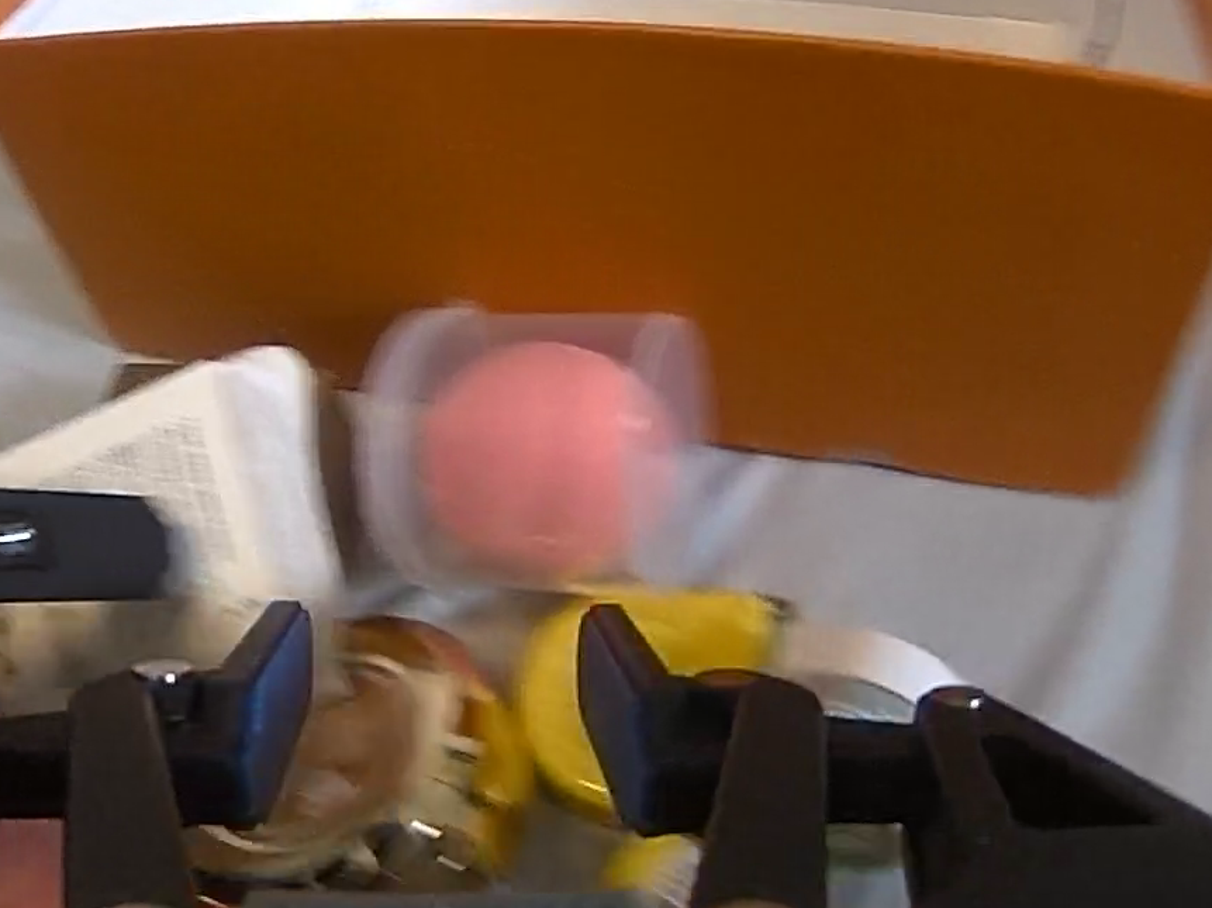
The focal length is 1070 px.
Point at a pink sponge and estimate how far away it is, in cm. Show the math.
Location: (548, 446)
Endpoints: (417, 461), (673, 461)
Size in pixels = 673 - 417 = 256 px
True size ~ 5.1 cm
Distance from the camera = focal length * true size / size in pixels = 1070 * 5.1 / 256 = 21.3 cm
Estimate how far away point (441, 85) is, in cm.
20.2
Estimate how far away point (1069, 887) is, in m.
0.06
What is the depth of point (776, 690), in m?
0.09
